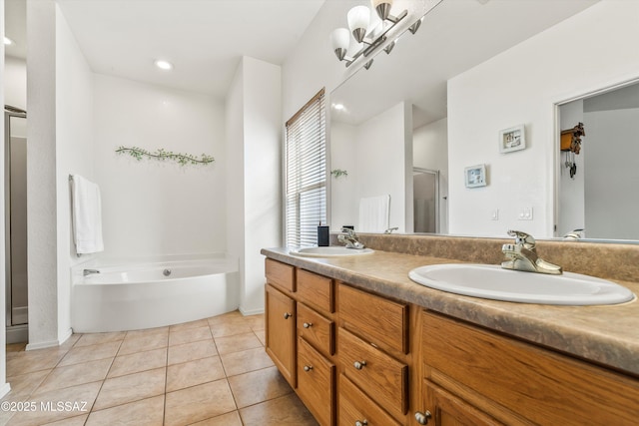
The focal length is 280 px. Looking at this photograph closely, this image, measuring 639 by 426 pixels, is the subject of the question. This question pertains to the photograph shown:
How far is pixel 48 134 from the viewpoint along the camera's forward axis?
2168mm

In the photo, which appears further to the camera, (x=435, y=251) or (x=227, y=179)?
(x=227, y=179)

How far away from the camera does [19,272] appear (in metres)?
2.35

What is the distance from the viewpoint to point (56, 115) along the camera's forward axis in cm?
219

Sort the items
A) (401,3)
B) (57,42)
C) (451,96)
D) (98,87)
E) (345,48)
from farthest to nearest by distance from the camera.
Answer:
(98,87)
(57,42)
(345,48)
(401,3)
(451,96)

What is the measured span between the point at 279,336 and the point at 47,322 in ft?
6.44

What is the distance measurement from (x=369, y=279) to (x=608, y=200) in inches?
28.9

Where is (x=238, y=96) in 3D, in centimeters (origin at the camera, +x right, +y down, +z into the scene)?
(-92, -132, 318)

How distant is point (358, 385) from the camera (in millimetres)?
911

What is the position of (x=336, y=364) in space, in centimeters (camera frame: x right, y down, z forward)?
(7, 57, 104)

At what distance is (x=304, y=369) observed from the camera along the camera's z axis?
4.19 feet

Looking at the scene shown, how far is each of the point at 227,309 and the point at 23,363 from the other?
4.91 feet

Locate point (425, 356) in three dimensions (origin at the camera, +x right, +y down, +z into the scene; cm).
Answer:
(26, 35, 67)

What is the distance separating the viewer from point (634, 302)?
0.52 m

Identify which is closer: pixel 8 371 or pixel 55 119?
pixel 8 371

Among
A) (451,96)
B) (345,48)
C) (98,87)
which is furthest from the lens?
(98,87)

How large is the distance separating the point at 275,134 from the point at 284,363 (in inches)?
92.4

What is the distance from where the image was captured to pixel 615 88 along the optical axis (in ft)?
2.58

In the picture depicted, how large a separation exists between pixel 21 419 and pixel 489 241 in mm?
2300

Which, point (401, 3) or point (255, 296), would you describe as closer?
point (401, 3)

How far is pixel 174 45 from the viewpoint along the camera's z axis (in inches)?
110

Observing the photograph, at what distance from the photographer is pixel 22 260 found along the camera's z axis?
236cm

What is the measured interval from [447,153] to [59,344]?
3.06 meters
